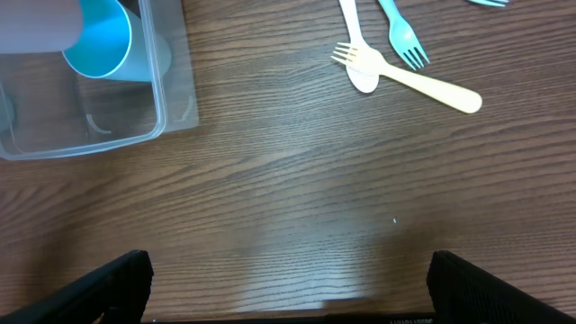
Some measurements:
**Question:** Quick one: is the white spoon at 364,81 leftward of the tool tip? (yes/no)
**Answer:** no

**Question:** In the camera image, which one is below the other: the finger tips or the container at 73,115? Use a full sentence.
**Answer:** In the camera image, the finger tips are below the container at 73,115.

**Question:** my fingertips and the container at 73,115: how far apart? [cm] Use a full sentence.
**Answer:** The distance from the fingertips to the container at 73,115 is 40.8cm.

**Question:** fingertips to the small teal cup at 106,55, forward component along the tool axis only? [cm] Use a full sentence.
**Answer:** Counting only the direction the gripper points, the small teal cup at 106,55 is ahead of the jaw tips by 22.2cm.

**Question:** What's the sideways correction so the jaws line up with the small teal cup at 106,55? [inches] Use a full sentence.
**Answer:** The left-right offset of the small teal cup at 106,55 with respect to the end effector is 6.8in to the left.

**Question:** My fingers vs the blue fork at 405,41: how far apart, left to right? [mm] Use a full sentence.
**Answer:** The arm's lateral step to align the jaws with the blue fork at 405,41 is 121mm to the right.

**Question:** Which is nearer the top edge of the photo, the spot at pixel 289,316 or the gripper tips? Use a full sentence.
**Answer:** The gripper tips are nearer the top of the photo than the spot at pixel 289,316.

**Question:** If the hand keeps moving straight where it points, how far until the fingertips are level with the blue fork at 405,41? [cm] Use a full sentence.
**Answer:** The fingertips would come level with the blue fork at 405,41 after a forward move of 25.0cm.

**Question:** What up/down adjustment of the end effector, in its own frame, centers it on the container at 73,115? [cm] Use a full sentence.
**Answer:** The up/down move of the end effector in its own frame that lines it up with the container at 73,115 is 3.2cm down.

